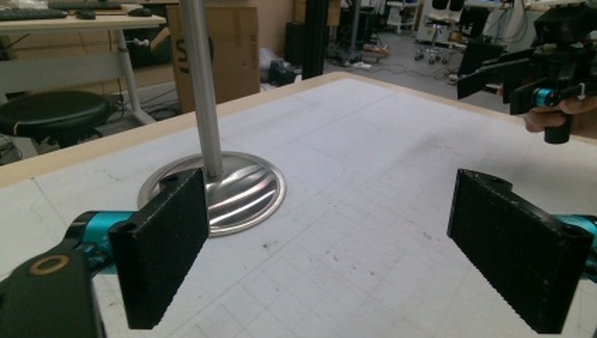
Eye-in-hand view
Pixel (x=525, y=19) or pixel (x=549, y=89), which one's closer?
Pixel (x=549, y=89)
Pixel (x=280, y=57) is how far from pixel (x=362, y=88) (metres)?
Approx. 2.92 m
Find which of pixel (x=317, y=35) and pixel (x=294, y=54) lies farther from the camera.
Pixel (x=294, y=54)
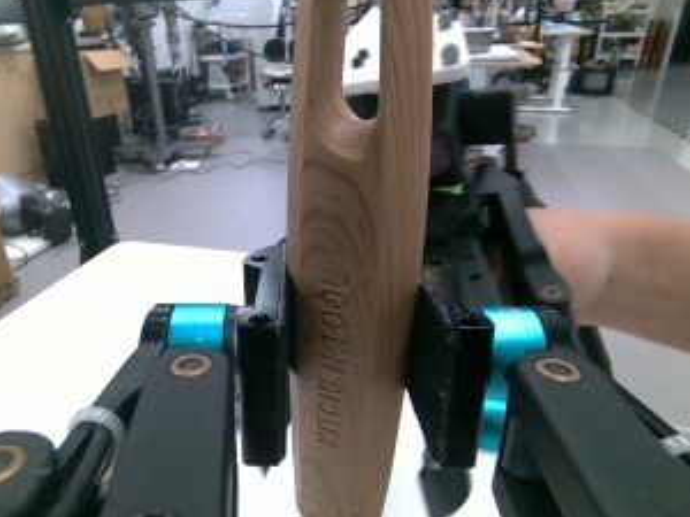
Pixel (x=658, y=120) or pixel (x=263, y=359), which one's closer?
Pixel (x=263, y=359)
Pixel (x=263, y=359) is how far from pixel (x=658, y=120) (metres)?
Approx. 4.84 m
Find which of pixel (x=26, y=228) and pixel (x=208, y=217) lies farther from the camera.
Pixel (x=208, y=217)
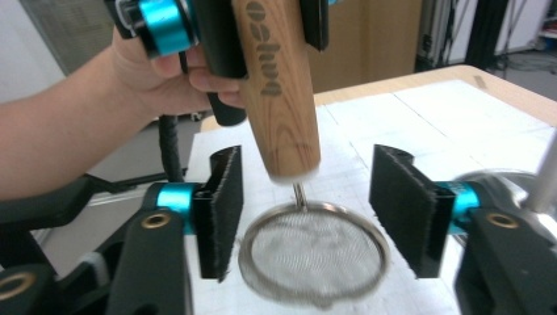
Pixel (x=163, y=244) or pixel (x=415, y=37), which one's closer?
Pixel (x=163, y=244)
Pixel (x=333, y=196) is how far from pixel (x=385, y=87) (metres)?
Approx. 0.35 m
Find which of pixel (x=520, y=181) and pixel (x=385, y=87) lies farther from the camera.
Pixel (x=385, y=87)
